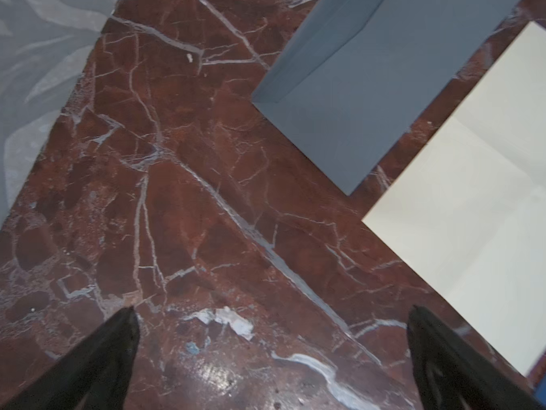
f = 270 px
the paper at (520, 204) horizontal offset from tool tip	Right by 7in
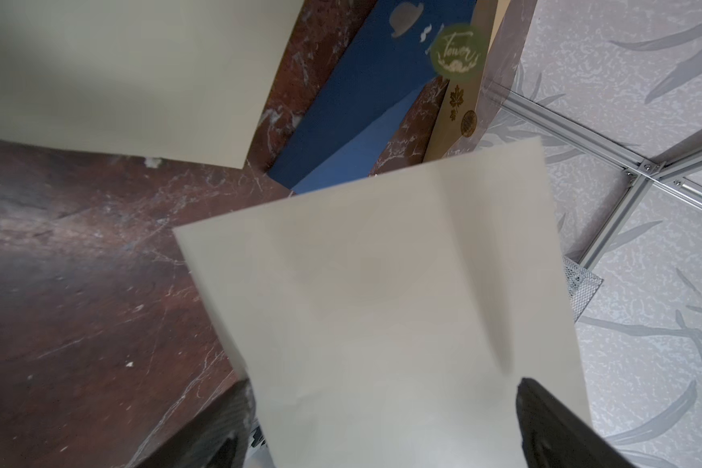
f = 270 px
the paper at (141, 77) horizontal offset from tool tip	Left by 3in
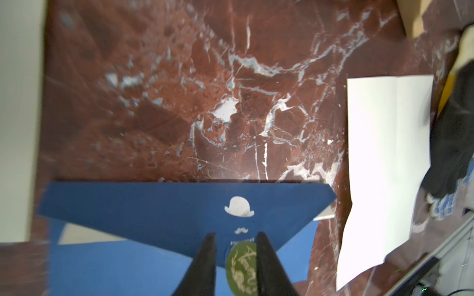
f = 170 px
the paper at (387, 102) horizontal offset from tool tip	Right by 7in
